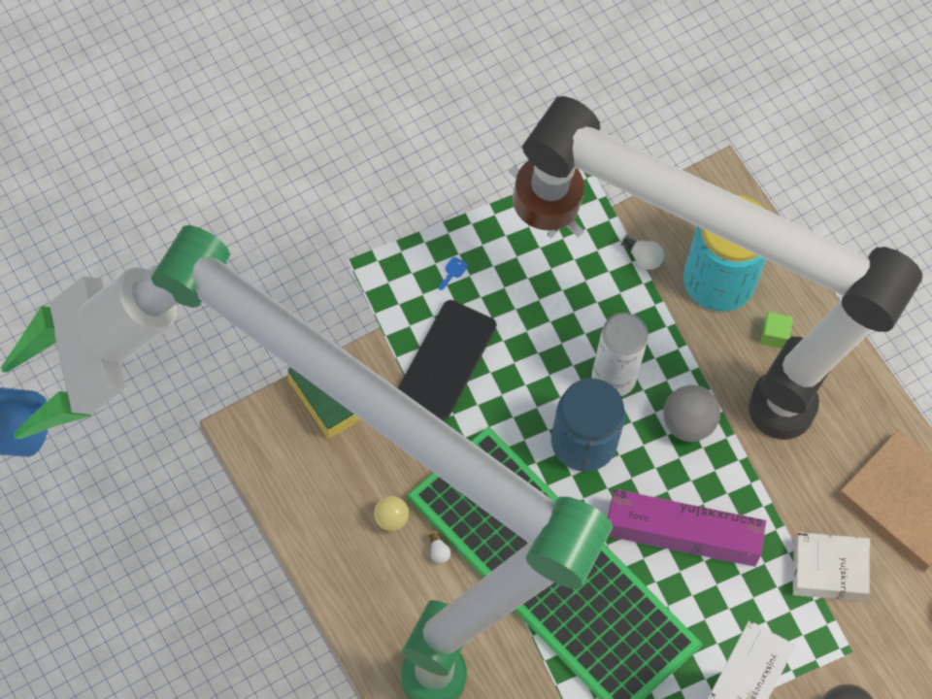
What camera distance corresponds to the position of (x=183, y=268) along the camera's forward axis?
7.710 feet

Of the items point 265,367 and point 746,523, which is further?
point 265,367

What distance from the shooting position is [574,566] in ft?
6.846

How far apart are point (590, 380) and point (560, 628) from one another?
0.285 metres

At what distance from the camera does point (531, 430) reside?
2.835 m

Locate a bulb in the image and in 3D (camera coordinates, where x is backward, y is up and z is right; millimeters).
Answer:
(439, 549), at (-2747, -229, -31)

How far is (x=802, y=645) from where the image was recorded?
9.000 feet

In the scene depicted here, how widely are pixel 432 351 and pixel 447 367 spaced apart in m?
0.026

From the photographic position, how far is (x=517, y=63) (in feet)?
12.444

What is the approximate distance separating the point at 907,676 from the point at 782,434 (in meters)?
0.316

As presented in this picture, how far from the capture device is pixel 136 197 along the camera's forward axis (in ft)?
12.034

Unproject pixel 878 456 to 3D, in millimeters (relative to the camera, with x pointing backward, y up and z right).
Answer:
(-2816, -126, 484)

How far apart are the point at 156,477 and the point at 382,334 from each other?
28.82 inches

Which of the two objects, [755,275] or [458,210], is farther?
[458,210]

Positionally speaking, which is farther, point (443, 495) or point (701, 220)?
point (443, 495)

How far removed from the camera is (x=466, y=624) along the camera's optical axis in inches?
94.42

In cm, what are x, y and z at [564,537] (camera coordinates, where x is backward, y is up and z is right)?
(-209.2, -16.4, 8.6)

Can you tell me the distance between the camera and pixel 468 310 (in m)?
2.885
